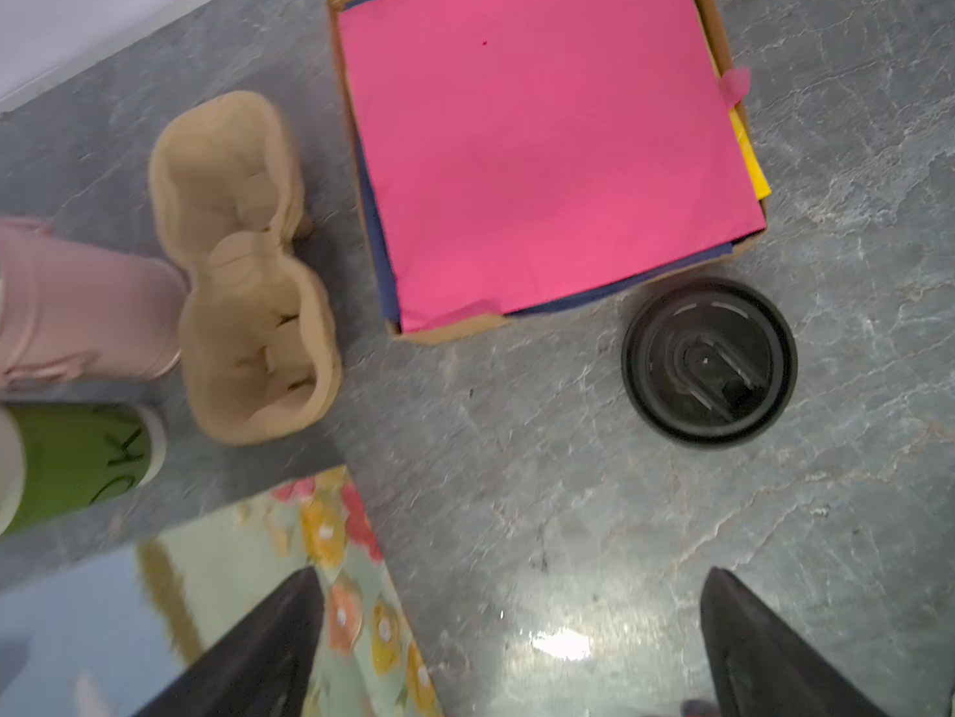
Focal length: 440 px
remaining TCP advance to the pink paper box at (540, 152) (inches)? Approximately 8.0 inches.
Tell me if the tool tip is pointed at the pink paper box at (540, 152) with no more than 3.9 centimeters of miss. no
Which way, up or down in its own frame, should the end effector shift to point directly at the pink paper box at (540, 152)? Up.
